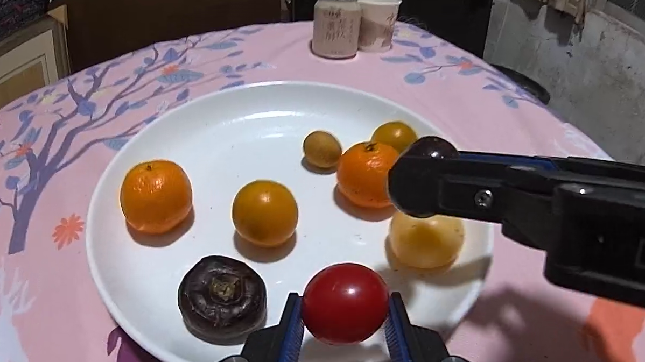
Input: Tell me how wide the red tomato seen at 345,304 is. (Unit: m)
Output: 0.030 m.
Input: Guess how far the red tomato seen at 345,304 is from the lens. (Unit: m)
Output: 0.107 m.
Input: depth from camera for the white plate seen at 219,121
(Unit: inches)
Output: 10.3 in.
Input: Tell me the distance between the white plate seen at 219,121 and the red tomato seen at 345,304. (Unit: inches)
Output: 8.6 in.
